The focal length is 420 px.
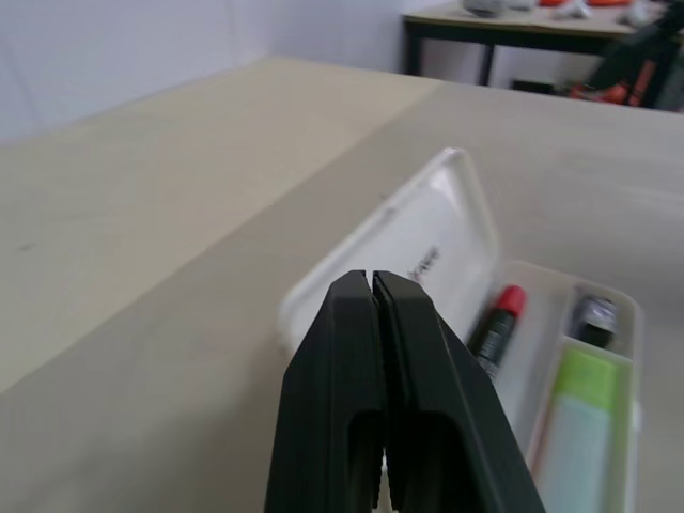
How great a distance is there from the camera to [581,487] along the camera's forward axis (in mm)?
173

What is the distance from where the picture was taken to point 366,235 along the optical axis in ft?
0.584

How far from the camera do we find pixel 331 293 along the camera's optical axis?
3.11 inches

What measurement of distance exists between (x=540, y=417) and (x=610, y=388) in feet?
0.126

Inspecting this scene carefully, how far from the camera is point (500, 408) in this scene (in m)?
0.061

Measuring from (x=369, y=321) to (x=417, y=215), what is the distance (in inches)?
5.68

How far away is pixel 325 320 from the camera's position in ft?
0.238

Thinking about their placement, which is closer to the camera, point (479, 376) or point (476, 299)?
point (479, 376)

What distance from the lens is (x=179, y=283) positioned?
1.029ft

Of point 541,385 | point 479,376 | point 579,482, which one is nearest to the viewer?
point 479,376

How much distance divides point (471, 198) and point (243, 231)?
201 mm

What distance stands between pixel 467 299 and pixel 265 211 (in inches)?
8.69

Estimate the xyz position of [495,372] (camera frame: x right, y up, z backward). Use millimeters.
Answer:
(84, -62, -229)

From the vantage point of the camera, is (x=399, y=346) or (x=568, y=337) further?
(x=568, y=337)

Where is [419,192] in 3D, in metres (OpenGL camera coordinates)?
(0.039, 0.033, -0.210)

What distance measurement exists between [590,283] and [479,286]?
0.330ft

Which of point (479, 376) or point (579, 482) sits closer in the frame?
point (479, 376)

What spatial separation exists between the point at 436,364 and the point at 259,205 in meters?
0.360

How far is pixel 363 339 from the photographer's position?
68 millimetres

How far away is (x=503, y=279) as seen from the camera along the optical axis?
30.1 cm

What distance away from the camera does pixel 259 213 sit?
1.294ft

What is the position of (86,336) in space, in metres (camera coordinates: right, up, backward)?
(-0.165, -0.050, -0.272)

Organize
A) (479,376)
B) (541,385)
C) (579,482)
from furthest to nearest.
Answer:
(541,385) → (579,482) → (479,376)
